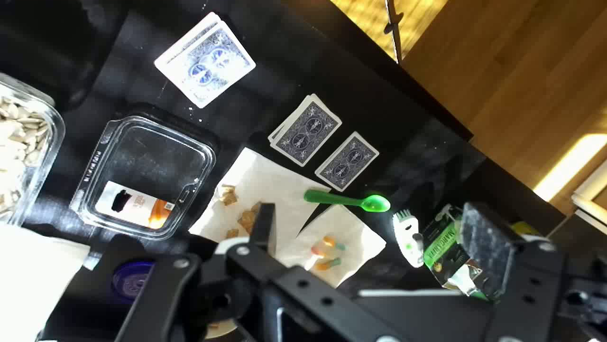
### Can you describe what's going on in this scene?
A dark tabletop is seen from above, with playing cards, clear plastic containers, napkins holding bits of food and a green spoon on it. Black gripper parts fill the bottom of the view, and a wooden floor shows at the upper right.

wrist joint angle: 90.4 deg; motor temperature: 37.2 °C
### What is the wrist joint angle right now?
90.4 degrees

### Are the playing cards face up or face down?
The cards on top are face down, showing their patterned backs.

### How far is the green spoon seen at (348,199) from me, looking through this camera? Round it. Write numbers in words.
fifty-eight centimetres

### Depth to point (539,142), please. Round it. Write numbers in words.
one hundred twenty centimetres

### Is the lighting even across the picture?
No, much of the dark surface is in shadow while the white items and a patch on the wooden floor are very bright.

